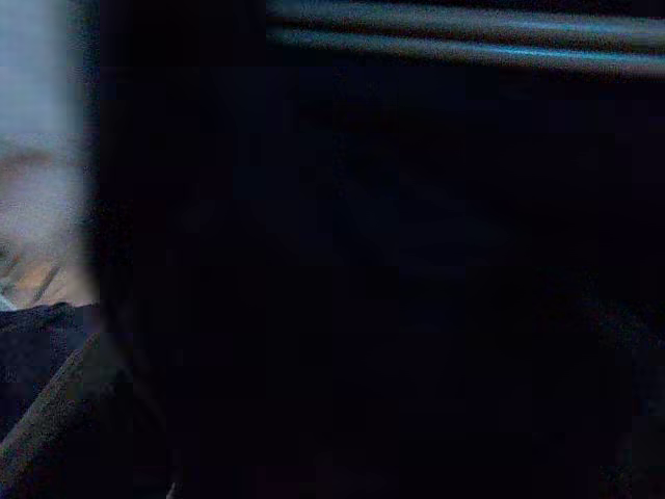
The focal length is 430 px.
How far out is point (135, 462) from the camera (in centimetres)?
6.4

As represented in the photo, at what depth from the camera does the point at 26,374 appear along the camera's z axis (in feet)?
1.167

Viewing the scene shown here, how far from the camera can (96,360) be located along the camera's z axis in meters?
0.067

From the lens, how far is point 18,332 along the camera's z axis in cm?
37.2

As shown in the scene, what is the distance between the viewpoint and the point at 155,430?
0.067 metres

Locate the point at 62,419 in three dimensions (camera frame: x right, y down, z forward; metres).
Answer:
(-0.039, 0.024, 0.060)

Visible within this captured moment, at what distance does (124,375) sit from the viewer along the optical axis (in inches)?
2.62

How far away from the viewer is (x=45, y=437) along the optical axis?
58mm

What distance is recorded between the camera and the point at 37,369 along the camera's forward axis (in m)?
0.356

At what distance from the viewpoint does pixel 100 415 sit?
62 mm
